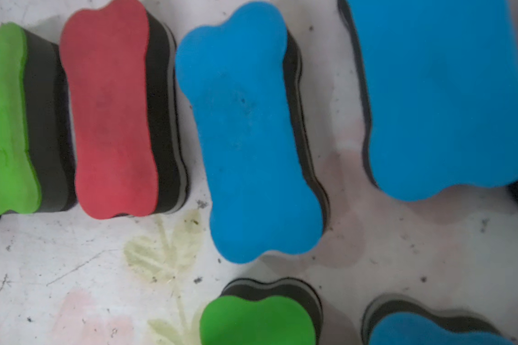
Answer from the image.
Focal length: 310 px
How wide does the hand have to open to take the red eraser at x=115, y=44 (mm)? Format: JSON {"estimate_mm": 38}
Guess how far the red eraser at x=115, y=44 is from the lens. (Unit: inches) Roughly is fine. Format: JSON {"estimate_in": 4}
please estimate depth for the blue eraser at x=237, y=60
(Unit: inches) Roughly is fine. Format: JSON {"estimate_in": 4}
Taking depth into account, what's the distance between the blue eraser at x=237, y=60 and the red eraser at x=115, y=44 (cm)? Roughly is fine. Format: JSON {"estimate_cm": 5}
